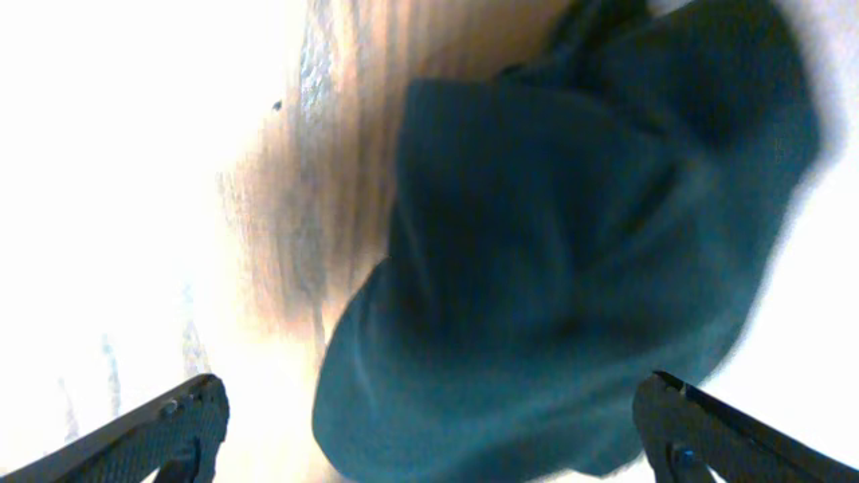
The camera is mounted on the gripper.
Needed: the hand-frame displacement taking the fingertips to the fabric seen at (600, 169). Use centimeters. Round it.
5 right, 3 up, 6 forward

